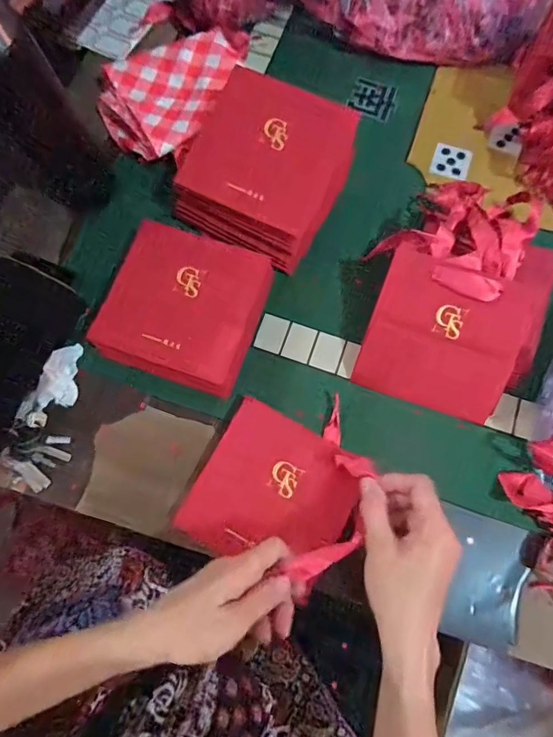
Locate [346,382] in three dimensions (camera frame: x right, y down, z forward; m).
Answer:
(0.072, 0.015, 0.435)

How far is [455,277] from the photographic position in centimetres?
40.2

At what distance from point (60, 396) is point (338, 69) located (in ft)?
1.667

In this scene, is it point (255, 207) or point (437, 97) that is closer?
point (255, 207)

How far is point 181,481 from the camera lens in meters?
0.426

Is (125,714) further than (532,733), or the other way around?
(532,733)

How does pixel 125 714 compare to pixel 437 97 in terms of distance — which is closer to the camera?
pixel 125 714

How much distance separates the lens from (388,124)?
519 millimetres

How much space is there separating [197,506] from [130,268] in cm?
23.9

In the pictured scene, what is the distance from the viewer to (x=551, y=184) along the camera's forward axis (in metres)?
0.466

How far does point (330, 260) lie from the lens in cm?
46.3

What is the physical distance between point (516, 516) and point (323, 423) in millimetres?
200

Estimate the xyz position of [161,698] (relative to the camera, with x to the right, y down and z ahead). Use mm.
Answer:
(-104, 297, 382)

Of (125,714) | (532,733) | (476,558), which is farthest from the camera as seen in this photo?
(532,733)

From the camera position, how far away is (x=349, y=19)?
50.4cm

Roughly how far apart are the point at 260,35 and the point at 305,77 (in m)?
0.076

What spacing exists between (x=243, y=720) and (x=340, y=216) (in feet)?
1.670

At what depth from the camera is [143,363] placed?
0.429 m

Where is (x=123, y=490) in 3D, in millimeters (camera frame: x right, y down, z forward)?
(-151, 120, 421)

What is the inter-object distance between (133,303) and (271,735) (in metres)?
0.436

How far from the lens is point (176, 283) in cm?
42.4

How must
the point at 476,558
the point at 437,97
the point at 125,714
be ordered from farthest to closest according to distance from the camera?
the point at 437,97, the point at 476,558, the point at 125,714

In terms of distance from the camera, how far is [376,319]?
16.56 inches
